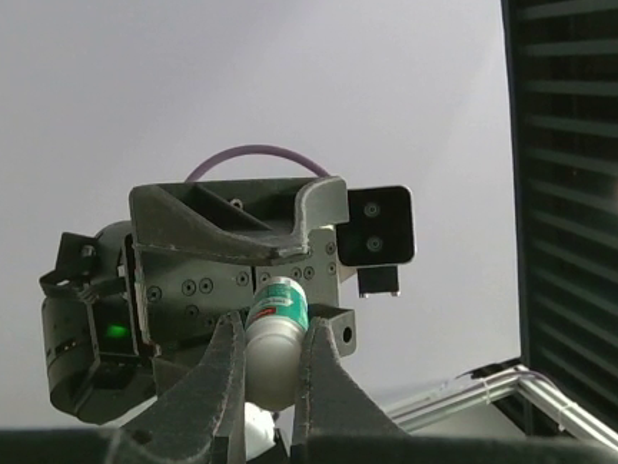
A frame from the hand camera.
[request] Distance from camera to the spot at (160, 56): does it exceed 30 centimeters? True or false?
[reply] true
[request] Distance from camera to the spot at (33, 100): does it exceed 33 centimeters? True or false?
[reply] true
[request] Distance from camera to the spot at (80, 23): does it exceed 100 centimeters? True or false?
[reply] false
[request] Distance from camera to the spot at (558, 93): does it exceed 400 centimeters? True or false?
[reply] false
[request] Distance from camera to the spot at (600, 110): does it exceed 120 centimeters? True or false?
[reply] true
